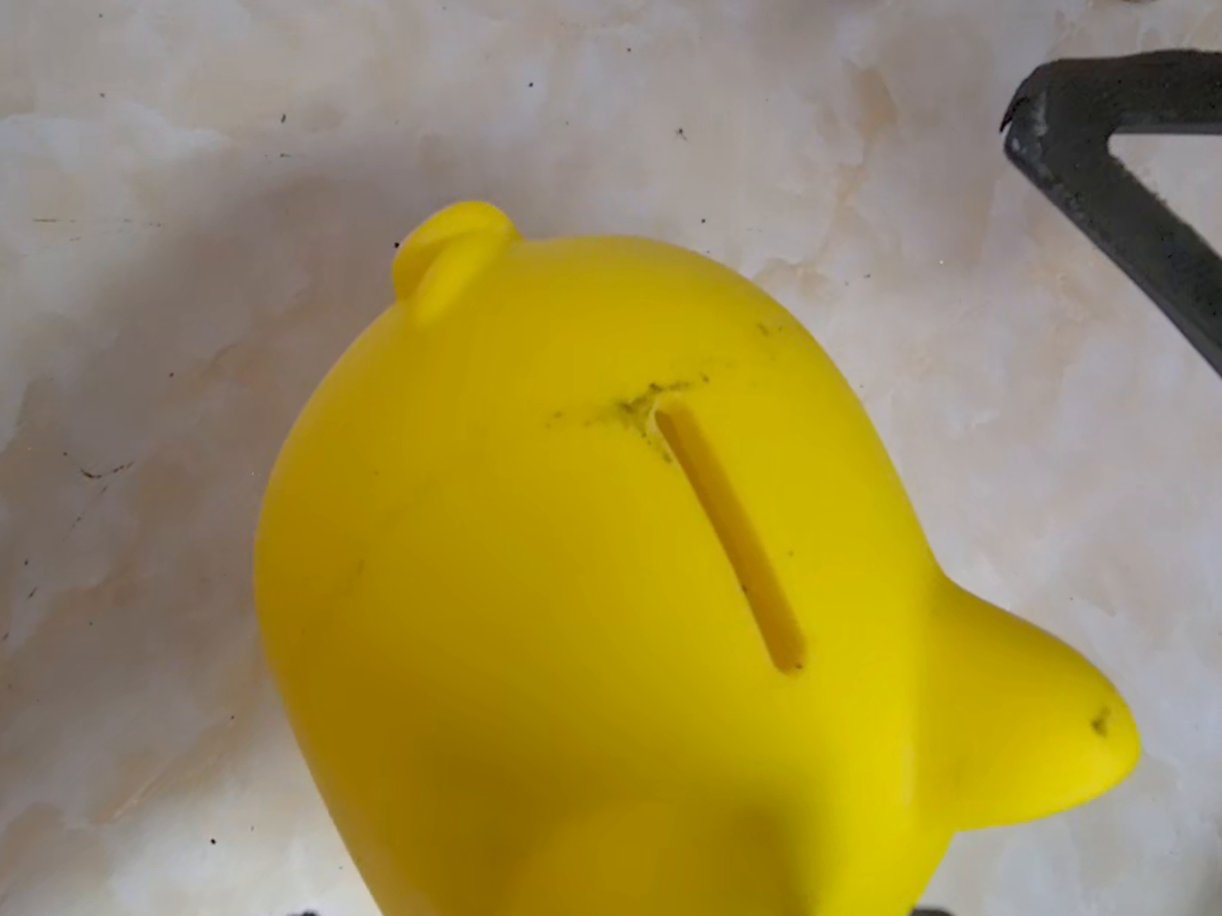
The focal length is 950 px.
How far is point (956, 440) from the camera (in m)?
0.249
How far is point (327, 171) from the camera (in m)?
0.201
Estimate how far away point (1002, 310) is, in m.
0.261
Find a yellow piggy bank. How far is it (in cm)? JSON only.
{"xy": [656, 699], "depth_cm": 10.3}
